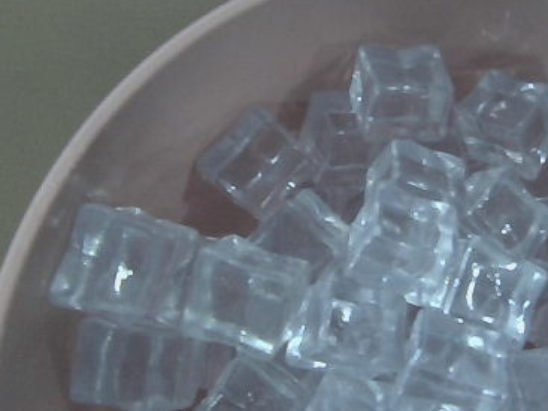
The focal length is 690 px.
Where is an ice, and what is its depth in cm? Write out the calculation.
Position in the image: (256, 163)
Edge pixels: (225, 133), (285, 198)
Size in the image = √((285 − 225)² + (198 − 133)²) = 88 px
Real size ≈ 2.5 cm
Distance from the camera = focal length × real size / size in the image = 690 × 2.5 / 88 = 19.6 cm
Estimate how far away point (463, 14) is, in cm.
18.6
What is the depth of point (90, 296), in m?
0.151
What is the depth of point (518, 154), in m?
0.200
